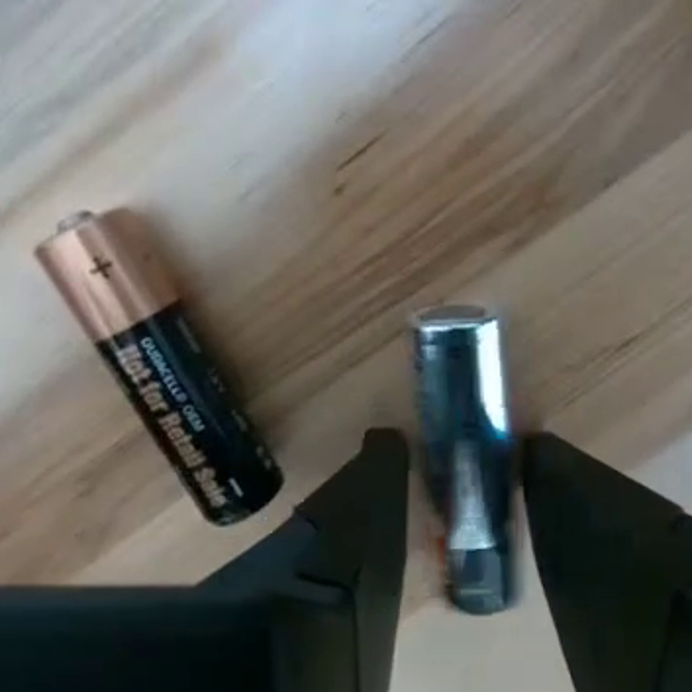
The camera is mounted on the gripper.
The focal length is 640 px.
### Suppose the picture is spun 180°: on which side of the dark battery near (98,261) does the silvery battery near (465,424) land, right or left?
left

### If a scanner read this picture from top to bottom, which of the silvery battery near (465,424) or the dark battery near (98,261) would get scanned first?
the dark battery

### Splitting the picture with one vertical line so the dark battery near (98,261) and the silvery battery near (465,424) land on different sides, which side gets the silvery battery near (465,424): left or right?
right

